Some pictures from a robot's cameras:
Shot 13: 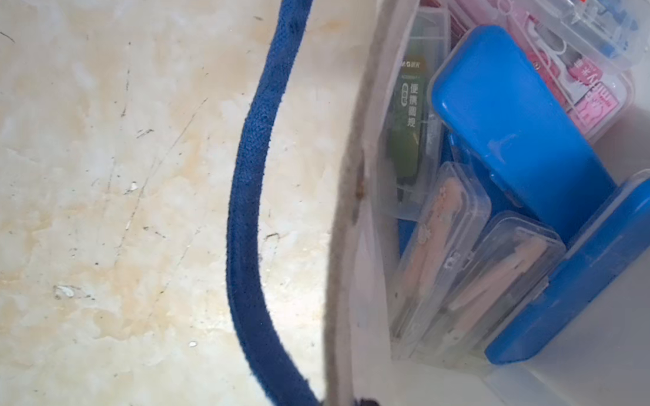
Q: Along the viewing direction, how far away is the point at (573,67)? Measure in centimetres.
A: about 23.2 cm
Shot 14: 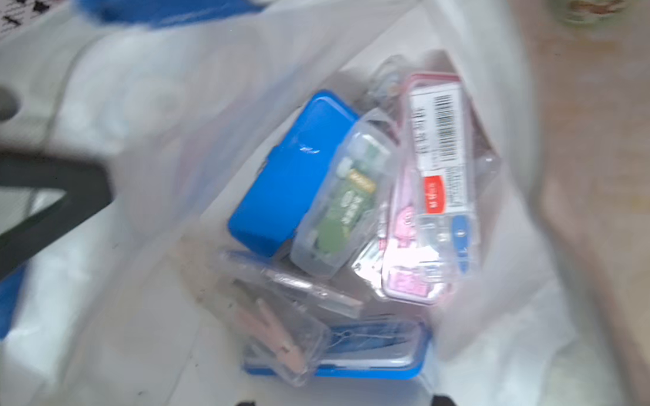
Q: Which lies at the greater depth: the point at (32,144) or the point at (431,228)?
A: the point at (431,228)
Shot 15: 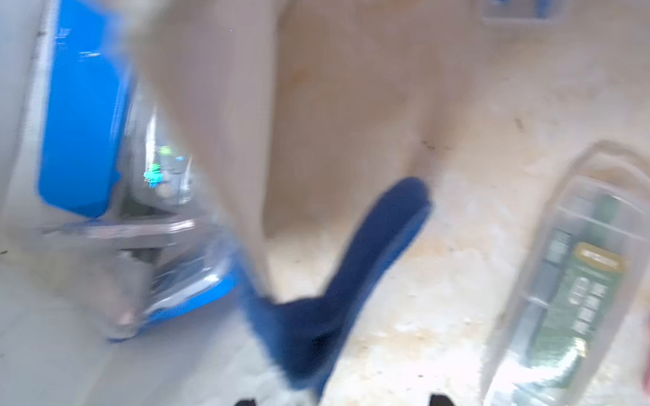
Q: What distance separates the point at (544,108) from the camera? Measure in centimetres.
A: about 20.3 cm
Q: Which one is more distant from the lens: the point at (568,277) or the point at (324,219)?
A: the point at (324,219)
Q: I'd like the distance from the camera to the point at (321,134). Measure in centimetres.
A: about 26.5 cm
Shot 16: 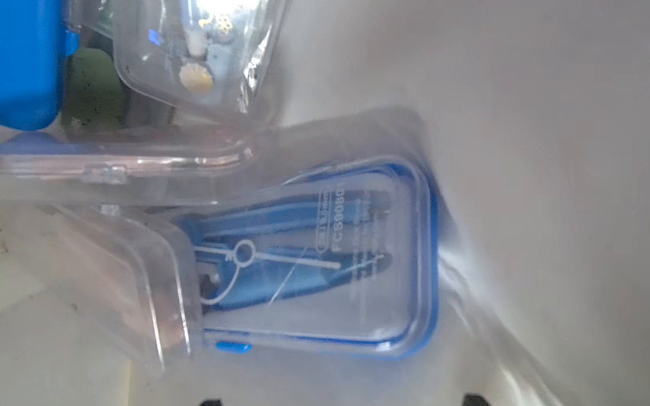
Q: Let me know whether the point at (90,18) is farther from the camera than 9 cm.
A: yes
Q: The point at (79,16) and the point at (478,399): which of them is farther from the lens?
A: the point at (79,16)
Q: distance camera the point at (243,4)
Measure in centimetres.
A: about 13.3 cm
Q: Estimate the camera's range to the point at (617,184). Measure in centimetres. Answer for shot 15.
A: about 19.1 cm
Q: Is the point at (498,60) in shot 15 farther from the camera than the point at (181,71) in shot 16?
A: yes
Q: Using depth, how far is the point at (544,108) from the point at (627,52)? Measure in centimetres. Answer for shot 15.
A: about 4.1 cm
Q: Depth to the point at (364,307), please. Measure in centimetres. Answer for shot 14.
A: about 33.5 cm
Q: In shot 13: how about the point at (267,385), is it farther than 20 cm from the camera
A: no
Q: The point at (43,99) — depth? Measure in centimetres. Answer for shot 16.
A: about 13.7 cm
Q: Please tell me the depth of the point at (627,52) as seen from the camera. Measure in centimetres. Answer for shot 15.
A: about 18.5 cm
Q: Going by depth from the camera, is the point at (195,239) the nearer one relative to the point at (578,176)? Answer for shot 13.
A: no
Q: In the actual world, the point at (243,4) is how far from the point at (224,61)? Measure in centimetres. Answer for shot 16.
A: about 2.0 cm
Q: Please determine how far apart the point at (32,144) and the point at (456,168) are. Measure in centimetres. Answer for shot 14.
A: about 23.1 cm
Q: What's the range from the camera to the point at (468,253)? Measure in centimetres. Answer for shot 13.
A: about 22.3 cm
